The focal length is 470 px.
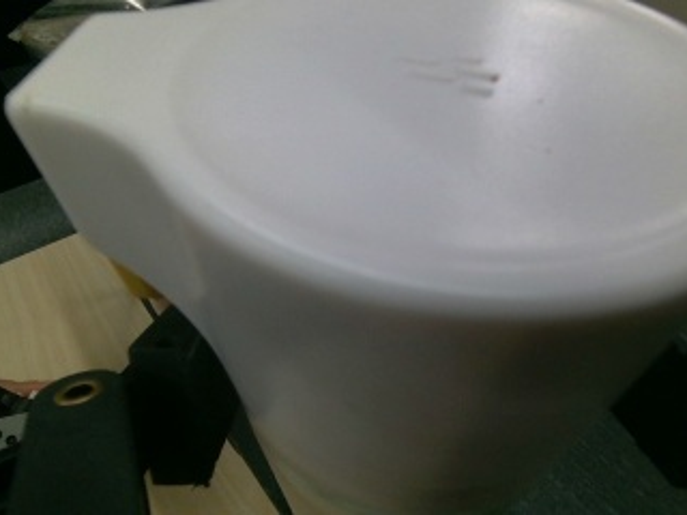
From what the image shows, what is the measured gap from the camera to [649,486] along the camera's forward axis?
32.8 cm

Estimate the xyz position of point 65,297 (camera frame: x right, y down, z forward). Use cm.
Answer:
(-26.0, 3.7, 45.3)

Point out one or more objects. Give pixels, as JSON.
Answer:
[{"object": "lid", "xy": [434, 215]}]

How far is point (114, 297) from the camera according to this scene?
0.45m

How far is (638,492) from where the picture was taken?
12.81 inches

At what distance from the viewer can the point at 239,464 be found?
349 mm

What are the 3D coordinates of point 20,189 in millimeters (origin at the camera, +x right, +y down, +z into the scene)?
(-957, -201, 1440)

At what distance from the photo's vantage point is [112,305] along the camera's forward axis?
0.45 metres

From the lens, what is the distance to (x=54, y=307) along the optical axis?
1.459 ft

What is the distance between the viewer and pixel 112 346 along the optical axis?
41.6 centimetres

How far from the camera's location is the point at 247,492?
336 millimetres
